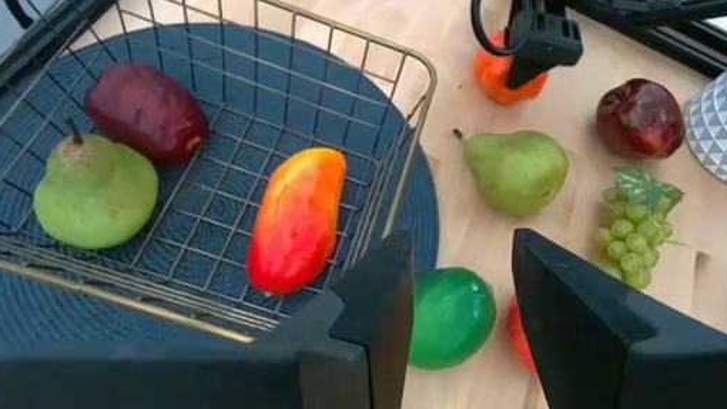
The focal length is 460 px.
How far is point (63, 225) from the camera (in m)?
0.30
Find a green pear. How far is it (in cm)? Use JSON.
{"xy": [96, 193], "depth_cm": 30.0}
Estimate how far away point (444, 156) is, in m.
0.45
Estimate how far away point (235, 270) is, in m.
0.36
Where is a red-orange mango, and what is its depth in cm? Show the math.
Position in the image: (298, 217)
Edges: (285, 294), (309, 149)
Span in the image = √((309 - 285)² + (294 - 149)²) = 147 px
Physical span ≈ 11.1 cm
Depth = focal length × physical span / span in the image = 460 × 11.1 / 147 = 34.7 cm
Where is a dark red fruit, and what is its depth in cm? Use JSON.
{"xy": [147, 110], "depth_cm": 34.1}
